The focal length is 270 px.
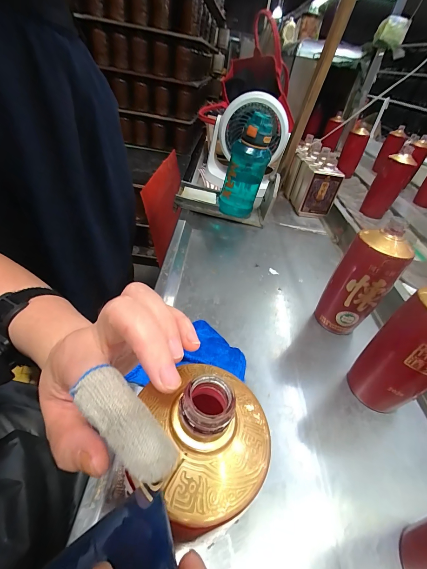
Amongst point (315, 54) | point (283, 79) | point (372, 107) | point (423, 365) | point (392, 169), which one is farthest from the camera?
point (372, 107)

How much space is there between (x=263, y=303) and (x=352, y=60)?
1430mm

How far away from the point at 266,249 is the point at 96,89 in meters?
0.453

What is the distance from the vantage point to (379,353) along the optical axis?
35.1 centimetres

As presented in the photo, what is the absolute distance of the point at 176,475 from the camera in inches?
4.77

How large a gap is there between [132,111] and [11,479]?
1.671 metres

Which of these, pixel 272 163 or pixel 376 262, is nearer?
pixel 376 262

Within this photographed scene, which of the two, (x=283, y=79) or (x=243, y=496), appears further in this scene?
(x=283, y=79)

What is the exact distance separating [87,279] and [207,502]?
1.643 ft

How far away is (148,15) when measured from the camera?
1.130 metres

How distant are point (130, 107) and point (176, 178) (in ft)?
2.105

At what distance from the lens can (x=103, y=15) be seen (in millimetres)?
1154

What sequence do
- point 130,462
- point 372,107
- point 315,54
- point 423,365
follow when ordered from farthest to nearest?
point 372,107 > point 315,54 > point 423,365 > point 130,462

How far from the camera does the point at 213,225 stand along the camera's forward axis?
2.269 ft

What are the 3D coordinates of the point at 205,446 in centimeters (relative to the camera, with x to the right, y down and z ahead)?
(-0.4, 7.5, 12.4)

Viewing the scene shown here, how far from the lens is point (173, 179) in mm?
1132

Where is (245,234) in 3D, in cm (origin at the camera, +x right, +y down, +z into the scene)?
(8.4, -13.0, 69.6)

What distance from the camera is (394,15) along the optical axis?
3.910 ft

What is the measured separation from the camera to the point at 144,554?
0.103m

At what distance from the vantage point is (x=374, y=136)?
5.879 feet

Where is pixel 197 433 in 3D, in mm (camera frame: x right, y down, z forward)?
(-8, 70, 125)

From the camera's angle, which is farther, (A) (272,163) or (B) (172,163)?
(B) (172,163)

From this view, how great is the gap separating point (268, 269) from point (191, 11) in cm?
117.1
